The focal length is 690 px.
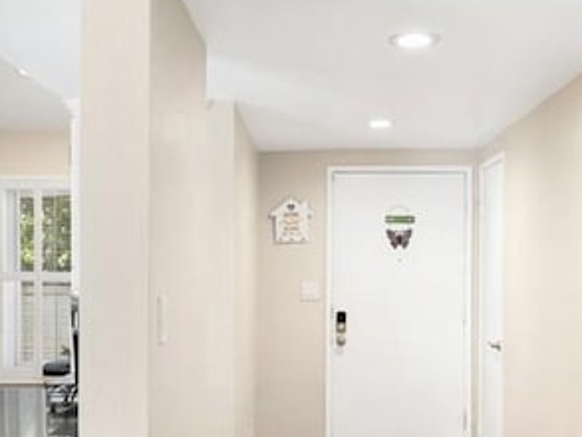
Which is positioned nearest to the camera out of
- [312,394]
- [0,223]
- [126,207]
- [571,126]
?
[126,207]

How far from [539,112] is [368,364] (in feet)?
6.68

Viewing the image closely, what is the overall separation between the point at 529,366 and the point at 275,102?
1.87m

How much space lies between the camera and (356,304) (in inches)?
183

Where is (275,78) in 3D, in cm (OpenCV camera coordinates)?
(-6, -59, 300)

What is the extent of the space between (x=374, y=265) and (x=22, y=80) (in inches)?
123

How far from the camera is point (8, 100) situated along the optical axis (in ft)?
18.8

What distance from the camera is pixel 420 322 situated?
460cm

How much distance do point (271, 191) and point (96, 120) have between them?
3.03 m

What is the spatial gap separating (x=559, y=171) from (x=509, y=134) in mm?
863

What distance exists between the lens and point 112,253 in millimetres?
1687

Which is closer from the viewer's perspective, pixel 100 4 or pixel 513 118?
pixel 100 4

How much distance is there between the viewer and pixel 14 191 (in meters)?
6.16

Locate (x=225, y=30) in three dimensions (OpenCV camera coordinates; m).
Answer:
(-0.22, -0.63, 2.41)

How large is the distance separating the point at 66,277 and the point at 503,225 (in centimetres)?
391

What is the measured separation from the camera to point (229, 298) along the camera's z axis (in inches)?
136

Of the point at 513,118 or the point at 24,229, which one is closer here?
the point at 513,118

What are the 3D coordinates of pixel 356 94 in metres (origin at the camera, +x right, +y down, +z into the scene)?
(0.31, -0.57, 3.24)

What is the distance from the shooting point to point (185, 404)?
83.3 inches

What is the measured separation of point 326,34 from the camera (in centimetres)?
242

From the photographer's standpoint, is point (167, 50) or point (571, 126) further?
point (571, 126)

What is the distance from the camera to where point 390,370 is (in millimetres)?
4580

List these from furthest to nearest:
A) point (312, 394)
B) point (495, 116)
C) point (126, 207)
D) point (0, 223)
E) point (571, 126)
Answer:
point (0, 223), point (312, 394), point (495, 116), point (571, 126), point (126, 207)
